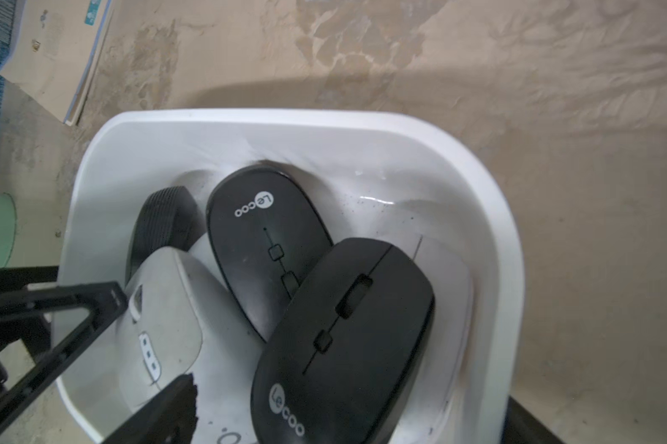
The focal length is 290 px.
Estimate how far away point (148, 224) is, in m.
0.186
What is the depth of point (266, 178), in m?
0.158
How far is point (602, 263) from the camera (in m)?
0.119
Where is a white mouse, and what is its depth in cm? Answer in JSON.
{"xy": [185, 328], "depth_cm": 13.4}
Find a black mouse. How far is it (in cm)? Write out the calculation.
Pixel: (269, 239)
Edges: (221, 274), (318, 215)
Size in the image = √((318 - 221)² + (274 - 215)²) = 114 px
Actual size ≈ 5.7 cm
Depth = focal length × actual size / size in the image = 290 × 5.7 / 114 = 14.5 cm
